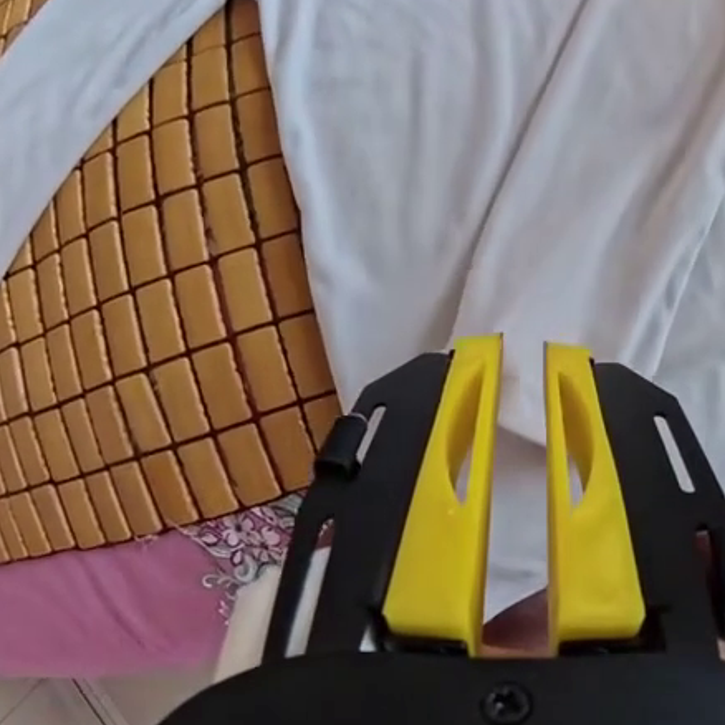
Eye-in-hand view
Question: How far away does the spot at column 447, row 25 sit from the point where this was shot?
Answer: 0.245 metres.

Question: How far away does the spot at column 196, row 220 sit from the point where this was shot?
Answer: 0.268 metres.

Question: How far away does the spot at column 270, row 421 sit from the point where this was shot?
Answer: 0.266 metres.

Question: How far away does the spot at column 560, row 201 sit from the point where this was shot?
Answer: 0.237 metres.

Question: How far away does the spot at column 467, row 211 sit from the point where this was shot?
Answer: 0.246 metres.

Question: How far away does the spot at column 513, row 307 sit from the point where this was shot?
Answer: 0.242 metres.

